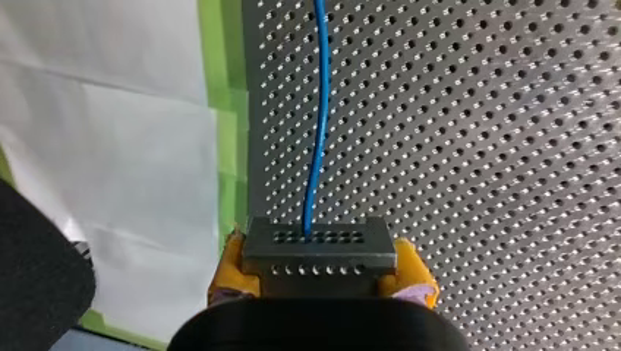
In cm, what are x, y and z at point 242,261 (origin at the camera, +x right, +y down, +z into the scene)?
(-2.0, 2.1, 12.5)

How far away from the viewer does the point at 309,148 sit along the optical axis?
19.73 inches

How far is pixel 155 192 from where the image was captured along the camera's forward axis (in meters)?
0.61

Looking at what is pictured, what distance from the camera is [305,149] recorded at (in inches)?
19.71

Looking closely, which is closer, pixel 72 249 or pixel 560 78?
pixel 560 78

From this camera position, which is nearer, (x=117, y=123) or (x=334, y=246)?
(x=334, y=246)

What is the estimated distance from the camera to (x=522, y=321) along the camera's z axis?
507 millimetres

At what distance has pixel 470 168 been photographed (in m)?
0.45

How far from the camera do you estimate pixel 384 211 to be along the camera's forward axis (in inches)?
19.72

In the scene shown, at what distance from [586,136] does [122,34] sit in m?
0.50

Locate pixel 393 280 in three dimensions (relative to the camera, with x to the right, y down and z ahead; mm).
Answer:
(23, 26, 123)

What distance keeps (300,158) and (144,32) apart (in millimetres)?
227

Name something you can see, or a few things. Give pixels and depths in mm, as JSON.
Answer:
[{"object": "table", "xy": [475, 146], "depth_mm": 437}]

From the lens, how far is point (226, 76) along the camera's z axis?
489 millimetres

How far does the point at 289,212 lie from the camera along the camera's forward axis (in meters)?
0.55

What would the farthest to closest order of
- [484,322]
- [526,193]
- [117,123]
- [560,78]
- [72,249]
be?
[72,249], [117,123], [484,322], [526,193], [560,78]

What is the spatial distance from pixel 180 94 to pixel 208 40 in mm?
78

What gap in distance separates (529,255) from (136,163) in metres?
0.50
